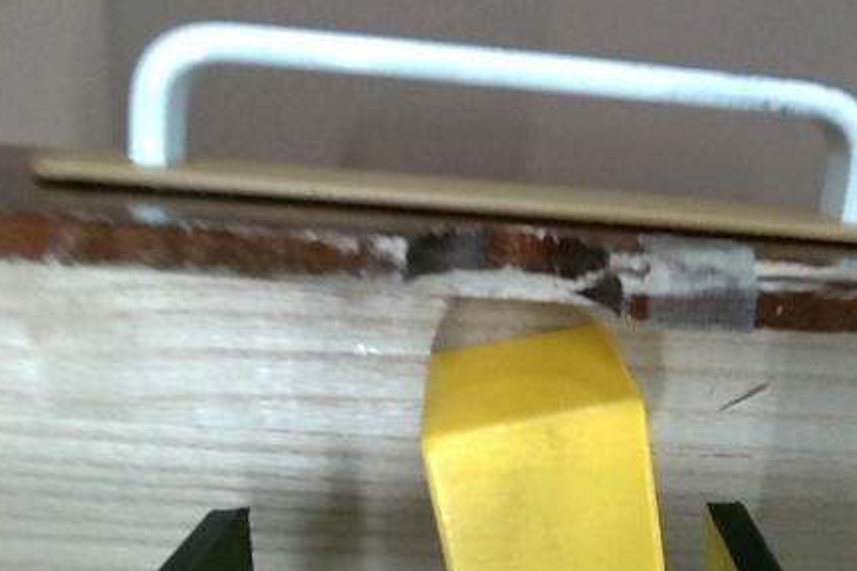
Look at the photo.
| the block horizontal offset from tool tip | right by 1.4 centimeters |
| the block distance to camera | 16.5 centimeters |
